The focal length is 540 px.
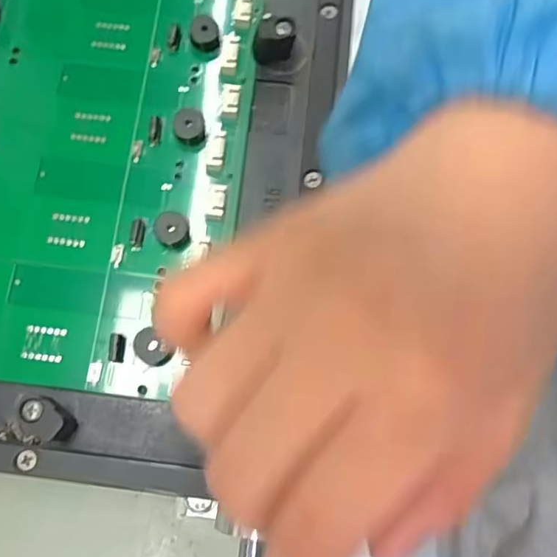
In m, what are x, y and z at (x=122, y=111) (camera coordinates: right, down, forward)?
(-0.067, -0.071, 0.227)

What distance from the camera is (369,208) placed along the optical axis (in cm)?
14.0

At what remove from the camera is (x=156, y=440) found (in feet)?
0.638

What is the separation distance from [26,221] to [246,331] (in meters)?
0.130

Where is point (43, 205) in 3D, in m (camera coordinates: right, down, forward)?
(-0.096, -0.030, 0.214)

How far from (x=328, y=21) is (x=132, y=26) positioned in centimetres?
8.7

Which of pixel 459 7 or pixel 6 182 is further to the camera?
pixel 6 182

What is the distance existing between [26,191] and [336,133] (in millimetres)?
128

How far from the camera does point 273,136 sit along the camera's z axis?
0.763 ft

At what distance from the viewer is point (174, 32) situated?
23.4 cm

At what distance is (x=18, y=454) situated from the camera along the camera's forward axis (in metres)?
0.183

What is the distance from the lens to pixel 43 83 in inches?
9.01

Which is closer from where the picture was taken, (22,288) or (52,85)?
(22,288)

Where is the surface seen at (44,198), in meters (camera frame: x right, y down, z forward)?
(-0.096, -0.033, 0.215)

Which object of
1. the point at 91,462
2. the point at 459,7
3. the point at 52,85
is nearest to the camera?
the point at 459,7

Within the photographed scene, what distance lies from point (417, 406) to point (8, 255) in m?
0.172

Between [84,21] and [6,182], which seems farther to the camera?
[84,21]

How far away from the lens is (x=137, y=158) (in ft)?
0.726

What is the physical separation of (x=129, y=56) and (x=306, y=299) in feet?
0.554

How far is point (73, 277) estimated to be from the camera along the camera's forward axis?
209 millimetres

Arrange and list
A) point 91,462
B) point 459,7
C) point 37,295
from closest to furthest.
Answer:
point 459,7 < point 91,462 < point 37,295

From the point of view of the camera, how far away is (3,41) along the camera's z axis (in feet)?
0.762

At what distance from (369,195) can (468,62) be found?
0.047m
